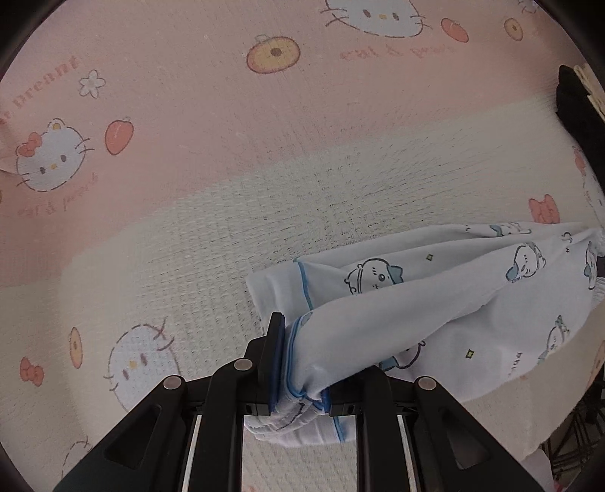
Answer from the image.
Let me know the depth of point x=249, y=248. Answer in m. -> 0.171
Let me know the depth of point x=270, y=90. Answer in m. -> 0.198
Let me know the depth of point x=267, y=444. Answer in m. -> 0.130
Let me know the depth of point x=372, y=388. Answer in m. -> 0.064
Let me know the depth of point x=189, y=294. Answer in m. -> 0.170
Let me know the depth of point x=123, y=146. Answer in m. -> 0.225
